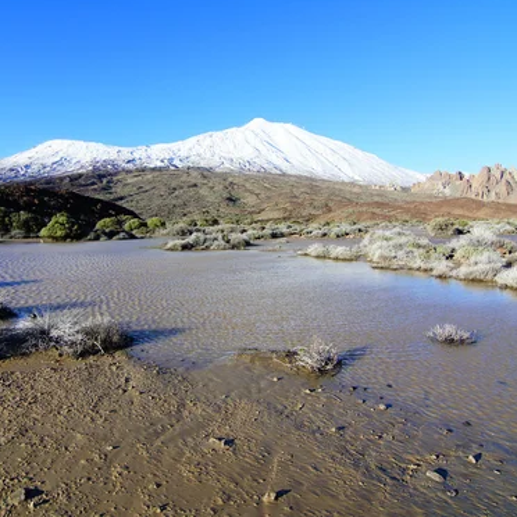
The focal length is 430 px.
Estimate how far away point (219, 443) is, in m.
4.051
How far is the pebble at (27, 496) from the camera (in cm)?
325.0
